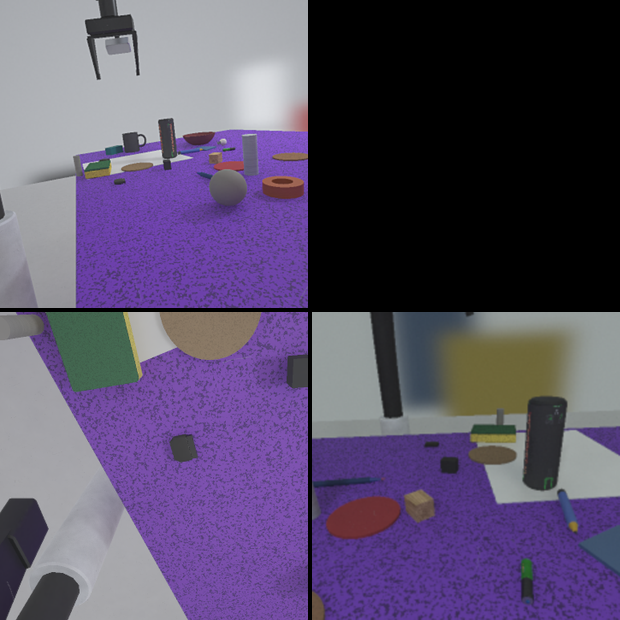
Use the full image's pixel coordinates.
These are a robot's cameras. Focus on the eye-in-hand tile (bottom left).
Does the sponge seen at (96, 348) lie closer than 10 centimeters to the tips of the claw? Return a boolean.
False
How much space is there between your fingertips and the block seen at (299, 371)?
25.7 centimeters
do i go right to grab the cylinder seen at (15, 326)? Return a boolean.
False
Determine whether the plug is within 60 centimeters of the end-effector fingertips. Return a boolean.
True
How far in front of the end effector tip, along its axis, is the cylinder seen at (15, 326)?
21.7 centimeters
